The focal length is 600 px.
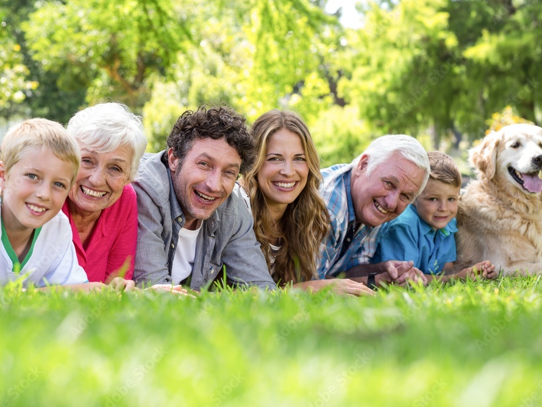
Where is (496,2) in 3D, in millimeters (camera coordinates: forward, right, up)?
(20066, 7469, 6664)

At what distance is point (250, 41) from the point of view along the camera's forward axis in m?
16.1

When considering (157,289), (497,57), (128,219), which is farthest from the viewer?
(497,57)

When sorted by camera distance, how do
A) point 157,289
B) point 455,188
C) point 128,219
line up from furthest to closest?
point 455,188 > point 128,219 > point 157,289

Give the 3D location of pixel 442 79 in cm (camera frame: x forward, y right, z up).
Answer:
(1931, 549, 397)

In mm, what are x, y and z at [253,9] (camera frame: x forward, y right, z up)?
(10558, -311, 3405)

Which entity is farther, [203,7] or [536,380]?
[203,7]

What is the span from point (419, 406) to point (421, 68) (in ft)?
62.2

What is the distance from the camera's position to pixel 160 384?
143 centimetres

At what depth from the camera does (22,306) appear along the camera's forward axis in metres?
2.25

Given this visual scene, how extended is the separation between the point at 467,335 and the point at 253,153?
245 centimetres

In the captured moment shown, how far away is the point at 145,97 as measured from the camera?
31.5 m

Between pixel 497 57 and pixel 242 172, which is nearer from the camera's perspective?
pixel 242 172

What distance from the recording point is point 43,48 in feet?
83.4

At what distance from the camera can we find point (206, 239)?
4.32 m

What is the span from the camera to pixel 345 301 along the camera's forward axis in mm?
2941

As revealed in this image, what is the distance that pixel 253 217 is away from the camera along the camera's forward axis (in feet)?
15.4

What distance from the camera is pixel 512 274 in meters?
5.72

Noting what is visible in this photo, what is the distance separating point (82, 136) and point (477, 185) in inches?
162

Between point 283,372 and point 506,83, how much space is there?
1886 centimetres

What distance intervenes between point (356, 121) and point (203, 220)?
50.3 feet

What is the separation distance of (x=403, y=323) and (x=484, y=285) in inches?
103

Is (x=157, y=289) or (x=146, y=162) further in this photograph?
(x=146, y=162)
